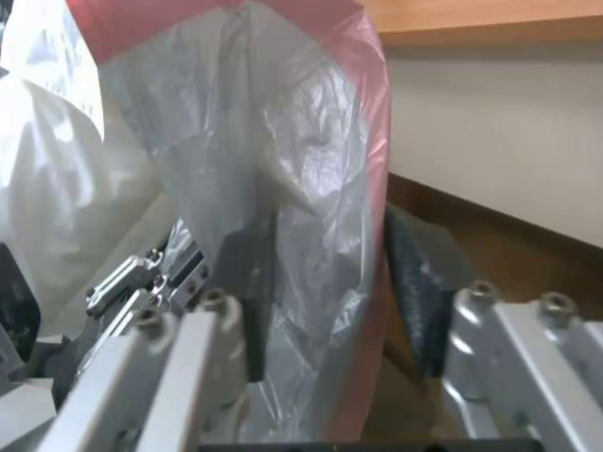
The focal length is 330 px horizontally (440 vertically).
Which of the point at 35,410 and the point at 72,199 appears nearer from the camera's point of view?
the point at 35,410

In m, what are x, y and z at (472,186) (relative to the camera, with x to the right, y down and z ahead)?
(0.201, -0.035, 0.384)

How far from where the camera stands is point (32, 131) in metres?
0.366

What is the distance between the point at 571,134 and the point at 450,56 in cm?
11.7

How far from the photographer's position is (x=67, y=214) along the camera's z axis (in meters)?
0.385

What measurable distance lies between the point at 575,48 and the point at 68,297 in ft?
1.861

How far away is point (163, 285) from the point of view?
0.201 m

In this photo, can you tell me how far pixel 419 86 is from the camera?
37.4 centimetres

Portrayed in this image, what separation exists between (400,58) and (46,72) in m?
0.392

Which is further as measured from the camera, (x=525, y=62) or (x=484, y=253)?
(x=484, y=253)

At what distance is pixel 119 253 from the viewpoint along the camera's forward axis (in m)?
0.447

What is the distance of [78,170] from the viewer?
385 millimetres

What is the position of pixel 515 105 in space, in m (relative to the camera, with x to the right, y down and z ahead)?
(0.197, -0.084, 0.299)

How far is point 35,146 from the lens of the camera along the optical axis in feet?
1.201

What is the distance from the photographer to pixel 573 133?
0.888ft

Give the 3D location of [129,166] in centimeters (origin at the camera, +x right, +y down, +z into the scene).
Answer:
(-21.9, -5.7, 41.0)

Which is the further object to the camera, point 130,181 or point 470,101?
point 130,181

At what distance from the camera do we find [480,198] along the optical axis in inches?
15.08

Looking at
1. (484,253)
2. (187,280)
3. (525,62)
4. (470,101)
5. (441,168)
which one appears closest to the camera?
(187,280)

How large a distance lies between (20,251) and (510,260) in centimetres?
74.5

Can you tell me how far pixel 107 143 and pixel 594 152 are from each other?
1.634 feet

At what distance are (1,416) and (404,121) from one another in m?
0.431

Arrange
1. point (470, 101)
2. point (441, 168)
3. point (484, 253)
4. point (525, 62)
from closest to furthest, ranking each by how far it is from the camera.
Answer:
point (525, 62)
point (470, 101)
point (441, 168)
point (484, 253)
